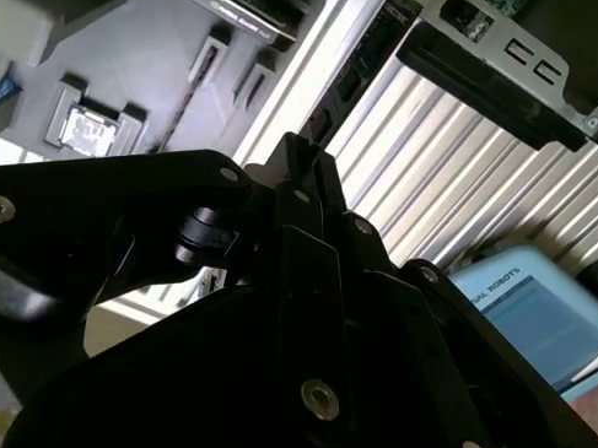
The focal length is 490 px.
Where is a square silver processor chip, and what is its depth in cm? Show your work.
Location: (90, 133)
Edge pixels: (65, 122), (112, 144)
Size in the image = sqrt((112 - 65)**2 + (144 - 122)**2) = 52 px
Real size ~ 3.6 cm
Distance = focal length * real size / size in the image = 490 * 3.6 / 52 = 33.9 cm
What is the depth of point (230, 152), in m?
0.38
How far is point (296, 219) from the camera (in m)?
0.11
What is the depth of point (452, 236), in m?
0.43
